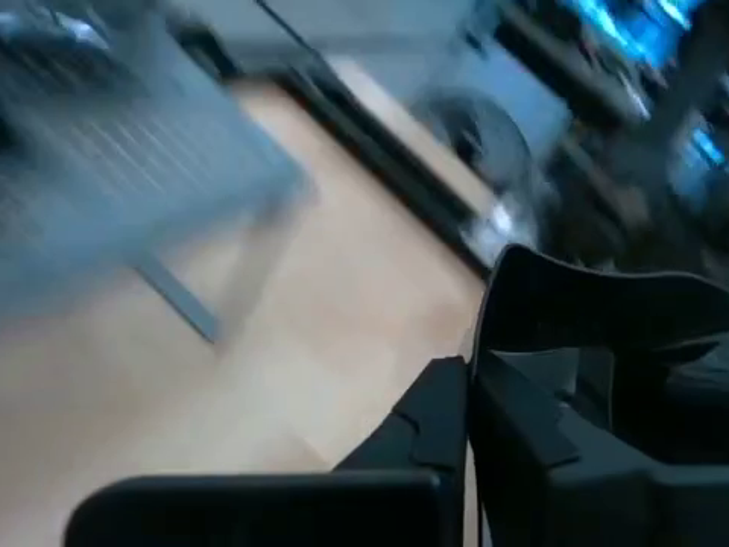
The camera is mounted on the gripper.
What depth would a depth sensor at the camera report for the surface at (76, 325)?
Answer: 30.4 centimeters
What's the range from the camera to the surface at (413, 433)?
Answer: 6.7 centimeters
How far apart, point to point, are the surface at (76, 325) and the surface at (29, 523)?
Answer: 10.8 centimeters
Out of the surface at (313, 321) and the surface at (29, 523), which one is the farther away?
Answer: the surface at (313, 321)
